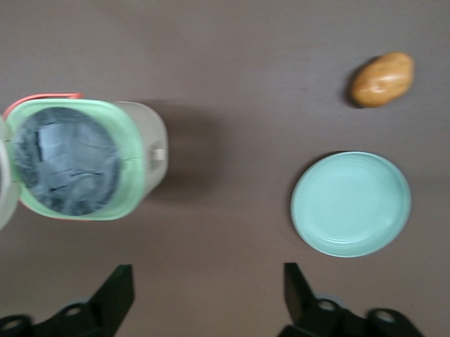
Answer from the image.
Compute the left/right, up/down and forward/back components of the move to the potato near <387, 77>, in the hand frame. (Unit: millimetres) Leave out the unit. Count left and down and forward as positive. Answer: [-242, -156, 263]
Approach-axis distance from fingertips to the round mint-green plate near <350, 207>, please. (Unit: millimetres) Leave out the unit. Answer: 328
sideways move needed to align with the round mint-green plate near <350, 207>? (Unit: millimetres) Leave out the unit. Use signs: + is left. Answer: -229
